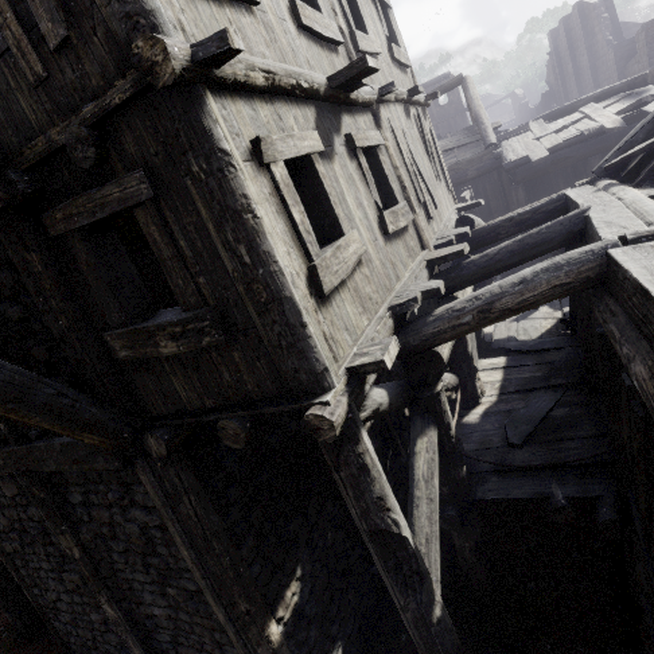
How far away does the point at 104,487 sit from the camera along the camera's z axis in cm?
509

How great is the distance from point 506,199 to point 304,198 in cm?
1477

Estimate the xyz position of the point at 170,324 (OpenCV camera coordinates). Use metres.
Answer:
(-1.41, -0.01, 3.81)

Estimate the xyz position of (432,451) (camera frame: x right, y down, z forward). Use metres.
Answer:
(1.28, 1.52, 5.26)

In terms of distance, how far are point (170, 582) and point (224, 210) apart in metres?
4.73

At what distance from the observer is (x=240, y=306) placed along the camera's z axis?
358 centimetres

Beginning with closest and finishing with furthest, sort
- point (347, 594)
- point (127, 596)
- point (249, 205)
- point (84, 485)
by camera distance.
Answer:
point (249, 205), point (84, 485), point (127, 596), point (347, 594)

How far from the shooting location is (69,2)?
122 inches

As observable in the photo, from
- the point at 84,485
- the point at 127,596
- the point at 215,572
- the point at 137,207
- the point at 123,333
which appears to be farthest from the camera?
the point at 127,596

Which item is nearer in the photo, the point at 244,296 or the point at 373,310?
the point at 244,296

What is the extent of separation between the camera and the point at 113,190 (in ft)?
11.4

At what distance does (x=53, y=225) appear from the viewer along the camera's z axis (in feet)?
12.7

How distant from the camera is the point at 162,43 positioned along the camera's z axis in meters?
2.75

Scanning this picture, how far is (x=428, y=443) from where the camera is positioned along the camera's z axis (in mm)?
5321

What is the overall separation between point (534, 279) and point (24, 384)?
16.4ft

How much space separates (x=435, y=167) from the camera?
33.6 ft

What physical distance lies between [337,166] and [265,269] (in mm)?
2401

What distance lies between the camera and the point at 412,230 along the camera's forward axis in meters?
7.22

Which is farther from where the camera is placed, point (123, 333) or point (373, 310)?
point (373, 310)

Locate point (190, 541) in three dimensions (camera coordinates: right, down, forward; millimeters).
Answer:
(-1535, 2405, 4721)

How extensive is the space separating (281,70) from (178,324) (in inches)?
104

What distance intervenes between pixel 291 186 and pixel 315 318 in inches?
48.1

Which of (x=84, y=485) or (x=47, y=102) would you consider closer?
(x=47, y=102)
